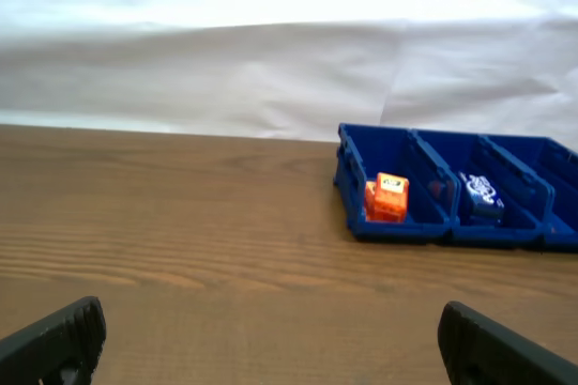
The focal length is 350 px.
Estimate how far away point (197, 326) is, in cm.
28.9
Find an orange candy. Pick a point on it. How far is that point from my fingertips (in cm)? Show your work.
Where the fingertips would meet: pixel (265, 321), depth ≈ 9.6 cm
Orange candy: pixel (390, 197), depth ≈ 39.1 cm
Forward = object depth - fingertip depth = 39.1 - 9.6 = 29.5 cm
Right of the fingertips ≈ 14.2 cm
Down from the fingertips ≈ -3.1 cm
Straight-line distance = sqrt(forward^2 + right^2 + down^2) = sqrt(29.5^2 + 14.2^2 + (-3.1)^2) = 32.9 cm
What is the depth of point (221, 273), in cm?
34.3
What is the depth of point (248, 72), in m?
0.563
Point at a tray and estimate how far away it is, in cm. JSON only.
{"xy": [358, 209], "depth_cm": 38.5}
